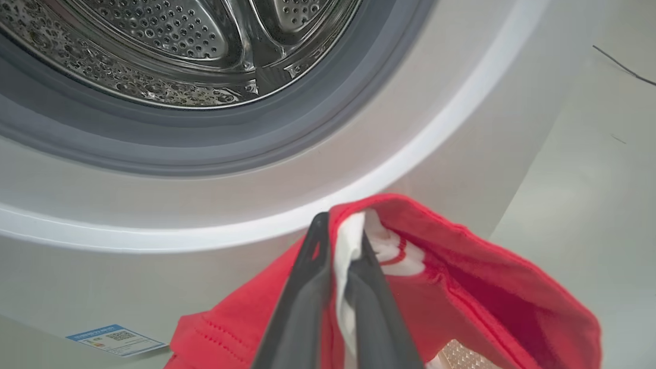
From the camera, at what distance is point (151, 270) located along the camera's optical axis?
22.7 cm

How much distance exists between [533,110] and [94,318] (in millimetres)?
414

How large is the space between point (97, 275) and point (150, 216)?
7.5cm

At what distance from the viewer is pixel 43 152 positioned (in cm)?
15.2

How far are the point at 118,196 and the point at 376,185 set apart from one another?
175 mm

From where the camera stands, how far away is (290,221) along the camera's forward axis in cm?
22.3

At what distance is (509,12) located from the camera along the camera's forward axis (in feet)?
0.53

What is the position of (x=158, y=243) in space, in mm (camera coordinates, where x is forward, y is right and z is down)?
(203, -120, 42)

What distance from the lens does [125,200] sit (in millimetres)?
183

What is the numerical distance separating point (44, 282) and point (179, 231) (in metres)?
0.11

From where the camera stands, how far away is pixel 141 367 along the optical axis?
36.1 cm

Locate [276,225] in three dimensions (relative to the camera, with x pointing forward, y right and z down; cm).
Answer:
(22.2, -4.0, 3.3)

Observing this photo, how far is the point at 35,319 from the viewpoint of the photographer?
239mm

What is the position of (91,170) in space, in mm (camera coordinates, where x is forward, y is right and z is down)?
(167, -138, -8)

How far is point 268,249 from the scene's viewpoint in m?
0.24

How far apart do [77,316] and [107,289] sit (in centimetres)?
6.1

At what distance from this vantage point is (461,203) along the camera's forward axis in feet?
0.91

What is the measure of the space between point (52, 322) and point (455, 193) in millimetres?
387
